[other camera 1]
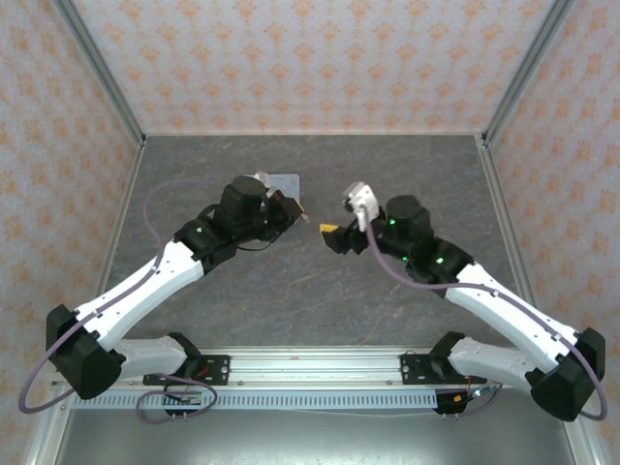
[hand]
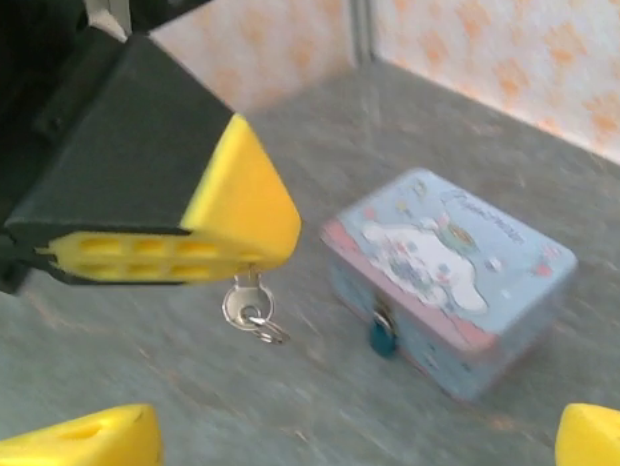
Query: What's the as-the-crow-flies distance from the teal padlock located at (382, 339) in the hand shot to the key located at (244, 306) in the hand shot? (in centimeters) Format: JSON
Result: {"value_cm": 29.2}
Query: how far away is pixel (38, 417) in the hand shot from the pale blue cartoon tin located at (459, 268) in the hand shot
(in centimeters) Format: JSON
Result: {"value_cm": 36.3}
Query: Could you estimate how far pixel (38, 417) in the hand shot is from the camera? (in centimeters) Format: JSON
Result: {"value_cm": 44.4}
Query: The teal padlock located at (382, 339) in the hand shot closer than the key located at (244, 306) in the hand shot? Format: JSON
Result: {"value": false}
